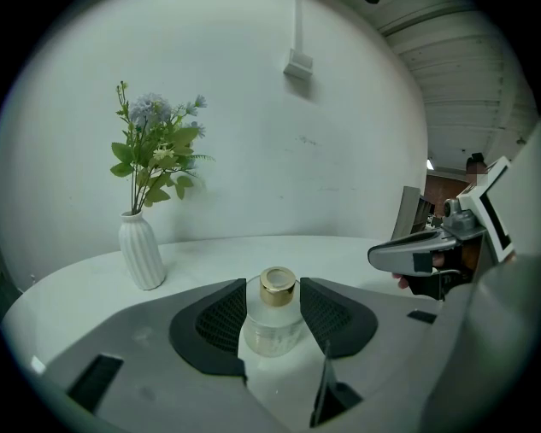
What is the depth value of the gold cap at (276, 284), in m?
That's 0.095 meters.
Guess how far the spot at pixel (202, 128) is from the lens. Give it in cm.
That's 19.8 centimeters.
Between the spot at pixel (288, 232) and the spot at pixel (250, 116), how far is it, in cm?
Looks like 36.2 centimeters.
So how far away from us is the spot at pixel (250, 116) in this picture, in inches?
Estimated at 11.3 inches.
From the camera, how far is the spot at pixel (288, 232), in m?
Approximately 0.422 meters.
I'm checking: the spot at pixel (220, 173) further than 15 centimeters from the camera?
yes
